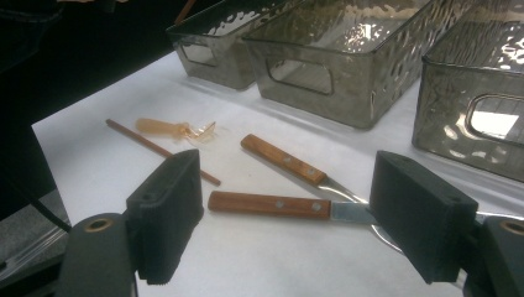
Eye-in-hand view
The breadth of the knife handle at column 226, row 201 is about 0.015 m.
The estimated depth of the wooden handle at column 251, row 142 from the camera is 0.265 m.
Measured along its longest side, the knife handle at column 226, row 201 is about 0.095 m.
